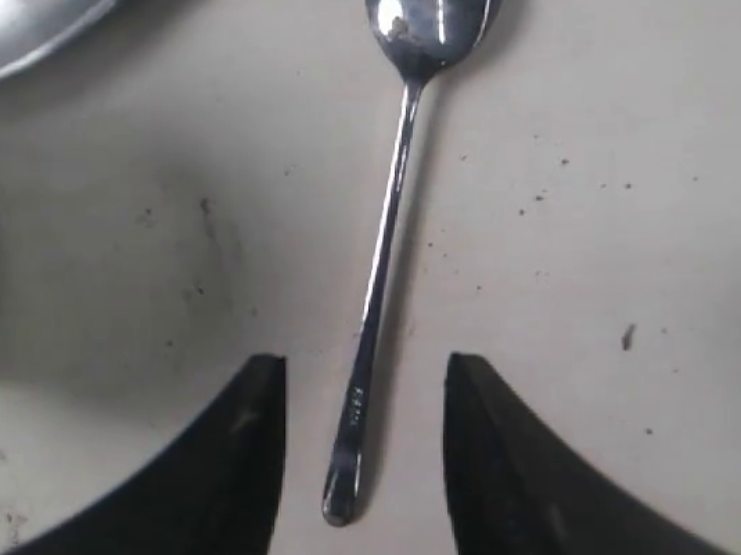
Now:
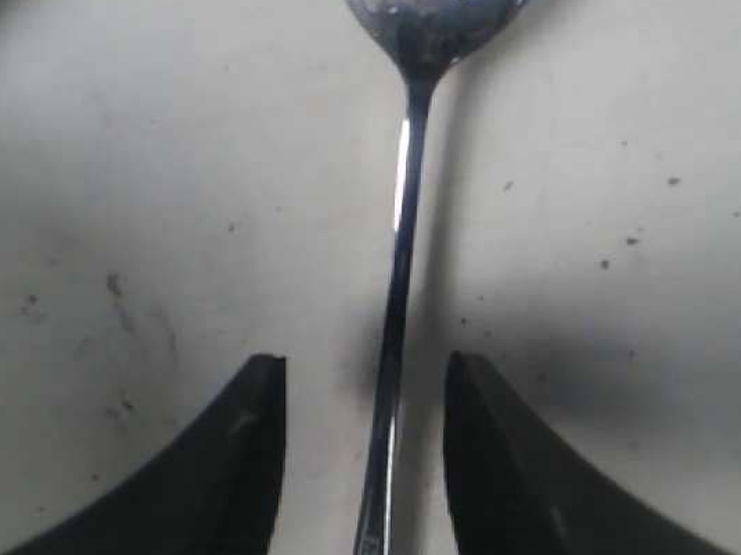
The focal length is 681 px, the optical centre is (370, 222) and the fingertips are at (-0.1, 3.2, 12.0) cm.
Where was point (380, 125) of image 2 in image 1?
[386, 114]
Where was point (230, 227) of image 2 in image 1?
[285, 173]
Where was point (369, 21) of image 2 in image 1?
[386, 48]
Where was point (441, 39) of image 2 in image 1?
[428, 61]
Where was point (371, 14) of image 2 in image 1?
[388, 44]
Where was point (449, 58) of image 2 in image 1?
[433, 73]
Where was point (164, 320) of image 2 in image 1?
[235, 231]
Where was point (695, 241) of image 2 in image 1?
[577, 201]
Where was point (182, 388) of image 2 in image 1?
[240, 280]
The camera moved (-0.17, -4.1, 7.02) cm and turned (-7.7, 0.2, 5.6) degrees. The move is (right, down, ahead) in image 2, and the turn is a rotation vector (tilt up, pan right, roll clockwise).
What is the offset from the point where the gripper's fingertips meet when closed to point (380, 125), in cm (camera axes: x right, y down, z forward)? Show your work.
Match in image 1: (386, 114)
Lens distortion: small
Corrected for the turn = (386, 114) rotated by (7.7, -0.2, -5.6) degrees = (369, 17)
Disparity in y = 17 - 125 = -108 px
Pixels from centre = 17 - 222 = -205 px
Depth = (focal length · move down - pixels from centre · move ahead) / disparity = (681 · (-4.1) - (-205) · 7.02) / (-108) = (-2792.1 - (-1439.1)) / (-108) = -1353 / (-108) = 12.5 cm
Right of the camera = (x - centre x) · depth / focal length = (380 - 370) · 12.5 / 681 = 0.2 cm
Down from the camera = (y - centre y) · depth / focal length = (125 - 222) · 12.5 / 681 = -1.8 cm
From the fingertips = (right, down, depth) - fingertips = (0.2, -1.8, 12.5) - (-0.1, 3.2, 12.0) = (0.3, -5.0, 0.5) cm
Would the fingertips close on that exact spot? no
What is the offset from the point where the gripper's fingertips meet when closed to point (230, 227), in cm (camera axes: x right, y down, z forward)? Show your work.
Match in image 1: (285, 173)
Lens distortion: small
Corrected for the turn = (285, 173) rotated by (7.7, -0.2, -5.6) degrees = (272, 89)
Disparity in y = 89 - 227 = -138 px
Pixels from centre = 89 - 222 = -133 px
Depth = (focal length · move down - pixels from centre · move ahead) / disparity = (681 · (-4.1) - (-133) · 7.02) / (-138) = (-2792.1 - (-933.66)) / (-138) = -1858.44 / (-138) = 13.5 cm
Right of the camera = (x - centre x) · depth / focal length = (230 - 370) · 13.5 / 681 = -2.8 cm
Down from the camera = (y - centre y) · depth / focal length = (227 - 222) · 13.5 / 681 = 0.1 cm
From the fingertips = (right, down, depth) - fingertips = (-2.8, 0.1, 13.5) - (-0.1, 3.2, 12.0) = (-2.7, -3.1, 1.5) cm
Would the fingertips close on that exact spot? no
